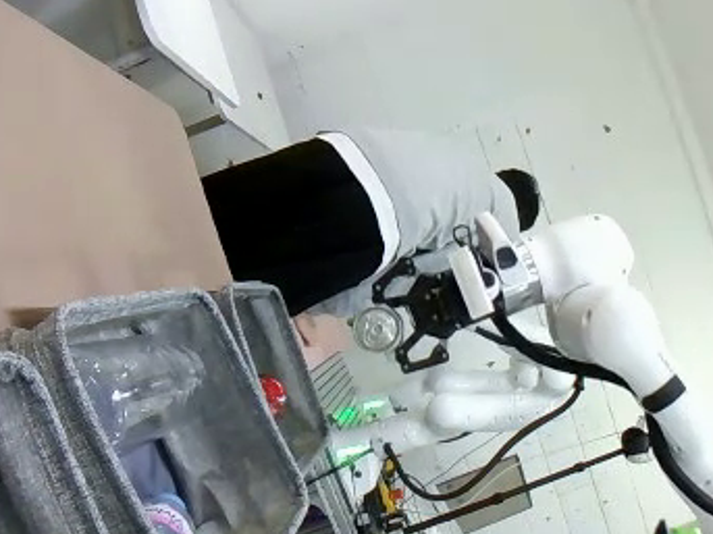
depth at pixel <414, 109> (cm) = 394.2
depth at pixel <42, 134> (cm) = 64.7
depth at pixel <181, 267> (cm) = 92.6
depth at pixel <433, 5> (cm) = 387.2
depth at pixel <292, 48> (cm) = 391.2
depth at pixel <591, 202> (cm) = 389.3
